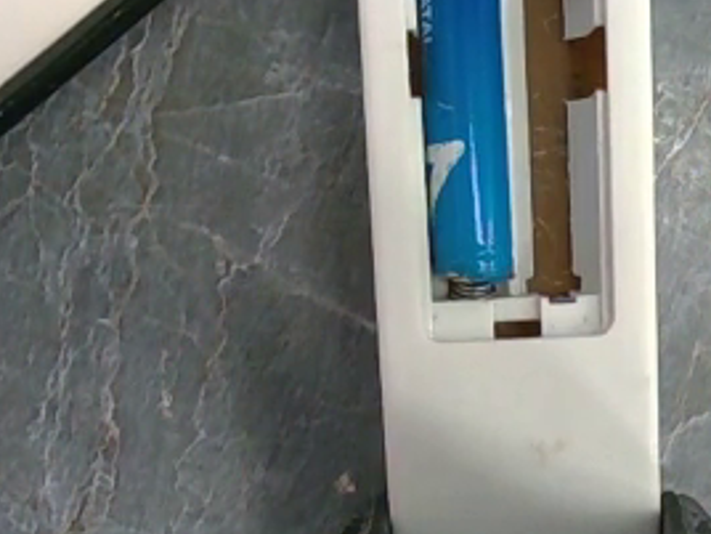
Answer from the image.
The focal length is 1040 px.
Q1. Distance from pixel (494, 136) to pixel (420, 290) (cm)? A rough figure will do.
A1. roughly 2 cm

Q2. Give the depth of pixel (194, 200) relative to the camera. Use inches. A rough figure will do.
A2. It's 6 in away.

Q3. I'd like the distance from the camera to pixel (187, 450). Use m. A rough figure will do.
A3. 0.15 m, roughly.

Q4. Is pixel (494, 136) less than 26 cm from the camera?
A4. Yes.

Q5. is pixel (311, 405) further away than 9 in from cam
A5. No.

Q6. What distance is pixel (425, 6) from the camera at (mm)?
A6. 129 mm from the camera.

